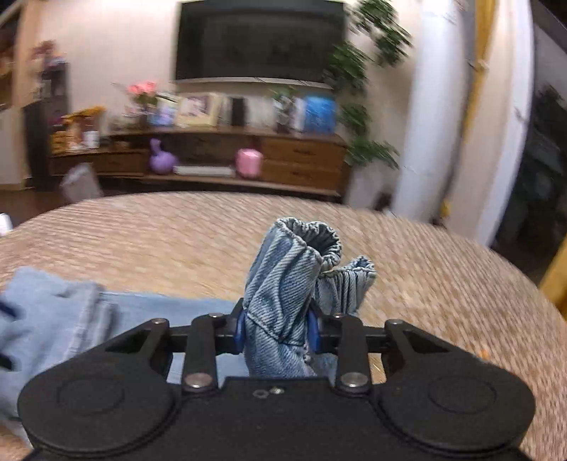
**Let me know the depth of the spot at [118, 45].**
Around 1.361 m.

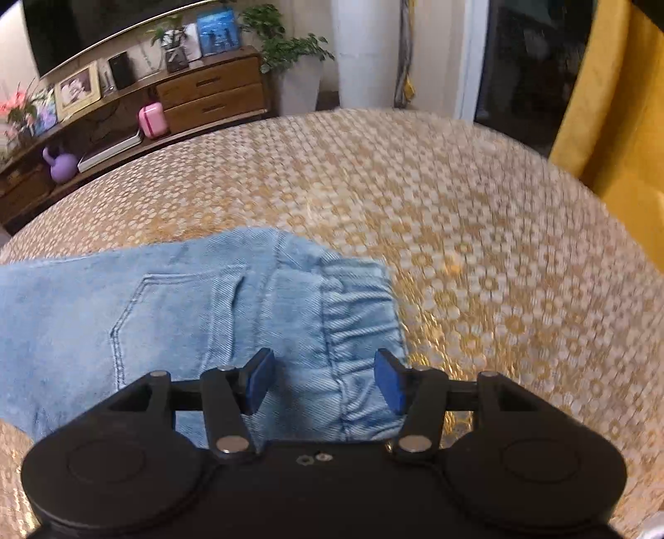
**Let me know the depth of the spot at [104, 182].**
Around 0.377 m.

